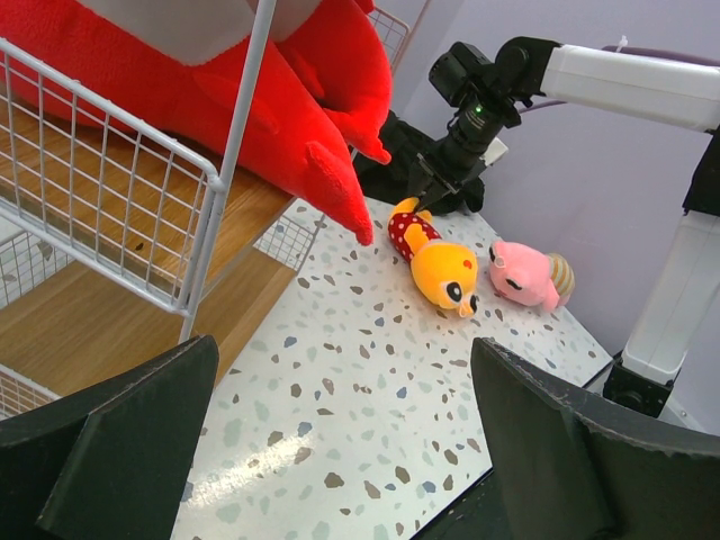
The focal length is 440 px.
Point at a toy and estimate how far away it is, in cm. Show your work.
Position in the image: (443, 267)
Opposite edges: (390, 215), (478, 303)
Size in pixels = √((478 - 390)² + (303 - 215)²) = 124 px
Physical size ≈ 19.0 cm
Depth = focal length × physical size / size in pixels = 440 × 19.0 / 124 = 67.4 cm
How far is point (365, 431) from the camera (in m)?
0.467
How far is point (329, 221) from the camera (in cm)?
68.5
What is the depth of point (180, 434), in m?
0.118
